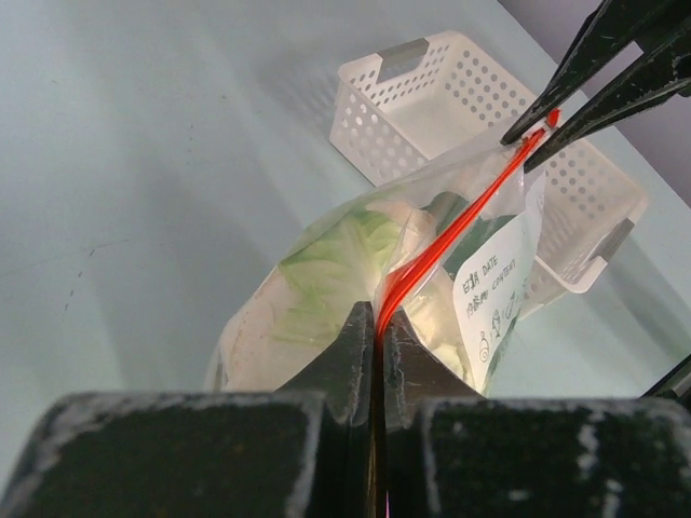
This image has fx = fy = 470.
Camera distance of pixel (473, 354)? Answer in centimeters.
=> 18.0 cm
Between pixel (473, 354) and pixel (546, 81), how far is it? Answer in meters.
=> 0.694 m
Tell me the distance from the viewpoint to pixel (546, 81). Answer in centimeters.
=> 72.6 cm
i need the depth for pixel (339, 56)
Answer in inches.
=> 22.8 in
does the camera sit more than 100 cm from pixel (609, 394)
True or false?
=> false
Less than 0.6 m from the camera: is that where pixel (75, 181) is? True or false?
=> true
